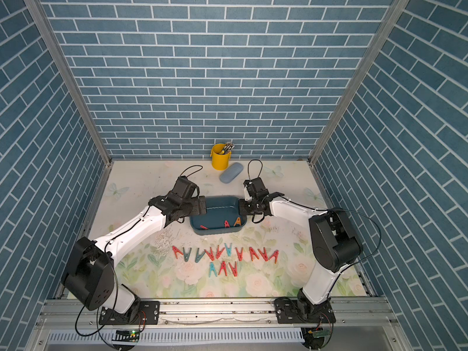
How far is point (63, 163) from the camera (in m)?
0.872
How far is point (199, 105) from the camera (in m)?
1.004
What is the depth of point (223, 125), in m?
1.088
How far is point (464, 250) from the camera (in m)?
0.551
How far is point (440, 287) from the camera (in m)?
0.606
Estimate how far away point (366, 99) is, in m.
0.876
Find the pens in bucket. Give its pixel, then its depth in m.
(229, 146), 1.059 m
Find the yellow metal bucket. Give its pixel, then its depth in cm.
(220, 160), 114.2 cm
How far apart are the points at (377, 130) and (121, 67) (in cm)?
103.2
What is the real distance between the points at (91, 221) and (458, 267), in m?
1.267
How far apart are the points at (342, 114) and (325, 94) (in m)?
0.136
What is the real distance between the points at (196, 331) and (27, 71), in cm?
100.8
